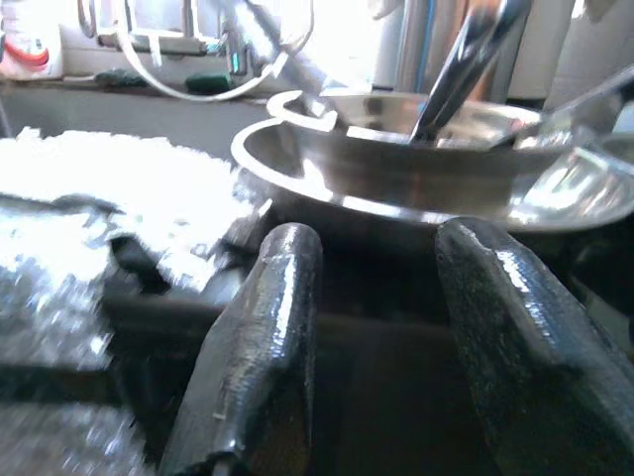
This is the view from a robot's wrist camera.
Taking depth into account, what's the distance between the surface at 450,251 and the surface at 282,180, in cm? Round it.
~8 cm

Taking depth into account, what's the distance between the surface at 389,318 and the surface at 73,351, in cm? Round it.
~10 cm

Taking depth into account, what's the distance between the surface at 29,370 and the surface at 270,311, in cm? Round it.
~10 cm

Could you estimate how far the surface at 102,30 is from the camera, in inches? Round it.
Looks like 23 in.

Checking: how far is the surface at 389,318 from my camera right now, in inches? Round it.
The depth is 5 in.

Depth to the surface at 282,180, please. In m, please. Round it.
Its depth is about 0.15 m.

